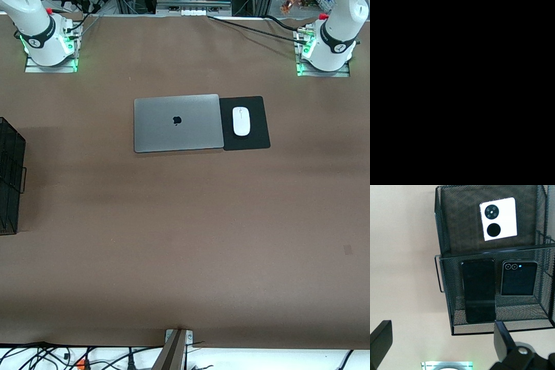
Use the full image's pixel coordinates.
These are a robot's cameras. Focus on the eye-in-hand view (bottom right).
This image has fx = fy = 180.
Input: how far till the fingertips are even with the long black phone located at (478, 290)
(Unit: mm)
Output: 227 mm
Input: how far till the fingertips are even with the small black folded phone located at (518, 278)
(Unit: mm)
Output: 208 mm
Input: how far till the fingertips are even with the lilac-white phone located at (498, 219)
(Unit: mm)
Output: 234 mm
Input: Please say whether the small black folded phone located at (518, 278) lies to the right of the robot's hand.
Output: Yes
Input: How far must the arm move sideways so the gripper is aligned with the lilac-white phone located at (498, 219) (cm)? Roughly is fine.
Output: Right: 11 cm
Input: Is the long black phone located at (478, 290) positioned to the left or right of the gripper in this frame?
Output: Right
